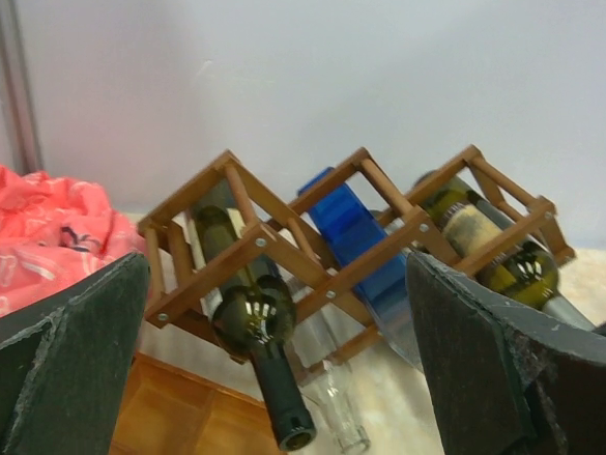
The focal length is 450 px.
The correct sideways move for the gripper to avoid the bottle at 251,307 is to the right.
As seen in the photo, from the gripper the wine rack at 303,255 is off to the right.
